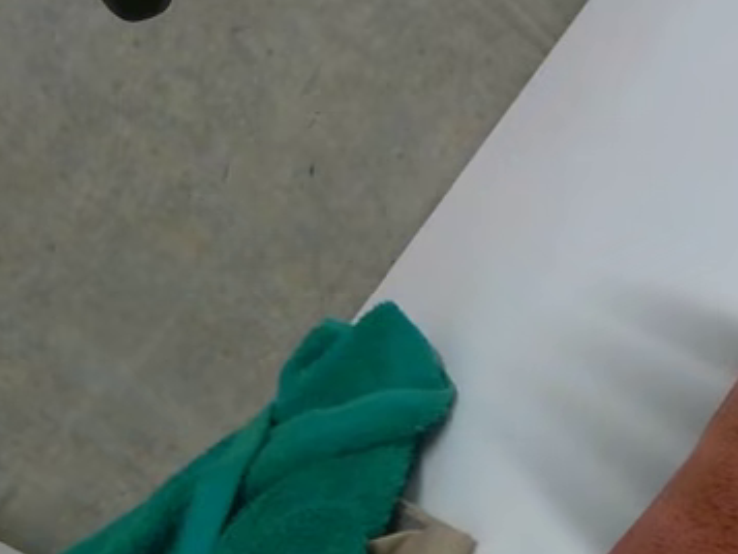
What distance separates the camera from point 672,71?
43.9 centimetres

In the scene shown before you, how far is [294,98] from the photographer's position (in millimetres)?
633

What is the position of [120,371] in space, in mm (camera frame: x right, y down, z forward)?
(-187, 70, 650)

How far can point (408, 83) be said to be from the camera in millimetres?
648

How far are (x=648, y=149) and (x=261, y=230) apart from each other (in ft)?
1.09

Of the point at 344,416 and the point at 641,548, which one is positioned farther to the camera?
the point at 344,416

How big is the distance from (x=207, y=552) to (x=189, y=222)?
1.085 feet

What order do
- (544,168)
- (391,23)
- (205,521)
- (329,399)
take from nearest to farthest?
(205,521) < (329,399) < (544,168) < (391,23)

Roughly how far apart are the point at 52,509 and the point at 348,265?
0.29 metres

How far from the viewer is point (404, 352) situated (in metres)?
0.43

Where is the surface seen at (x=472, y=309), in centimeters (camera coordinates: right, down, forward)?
(6.1, 1.8, 47.8)

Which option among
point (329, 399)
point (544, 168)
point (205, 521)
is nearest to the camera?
point (205, 521)

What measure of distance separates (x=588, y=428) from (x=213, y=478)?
0.554 ft

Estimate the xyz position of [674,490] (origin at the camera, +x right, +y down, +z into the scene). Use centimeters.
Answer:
(9.6, 6.7, 25.2)

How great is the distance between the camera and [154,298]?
64.4 centimetres

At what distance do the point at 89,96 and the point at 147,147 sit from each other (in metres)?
0.05

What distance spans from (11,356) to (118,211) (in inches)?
5.16

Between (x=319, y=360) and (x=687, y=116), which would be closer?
(x=687, y=116)

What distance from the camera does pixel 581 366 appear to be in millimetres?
344

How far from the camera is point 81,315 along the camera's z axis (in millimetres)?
636

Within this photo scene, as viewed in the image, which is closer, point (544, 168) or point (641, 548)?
point (641, 548)

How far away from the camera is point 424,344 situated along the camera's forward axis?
0.44 metres

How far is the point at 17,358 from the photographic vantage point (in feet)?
2.08
